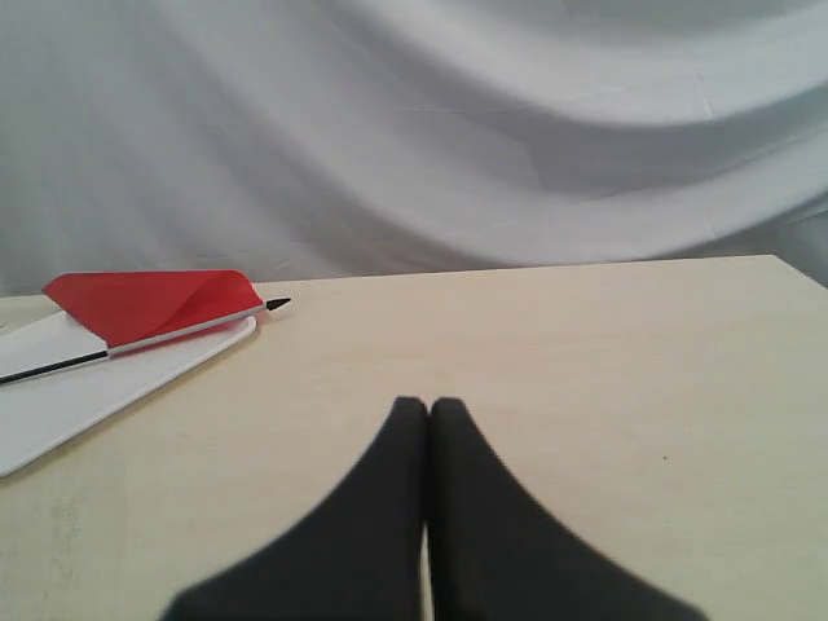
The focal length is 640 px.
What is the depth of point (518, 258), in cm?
125.9
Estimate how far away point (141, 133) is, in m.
1.07
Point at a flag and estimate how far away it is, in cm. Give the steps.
Pixel: (150, 302)
Endpoints: (68, 313), (262, 308)
Apparent size = sqrt((262 - 68)^2 + (313 - 308)^2) = 194 px
Real size: about 18.1 cm
Distance from the camera = focal length * real size / apparent size = 640 * 18.1 / 194 = 59.7 cm
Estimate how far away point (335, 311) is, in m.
0.63
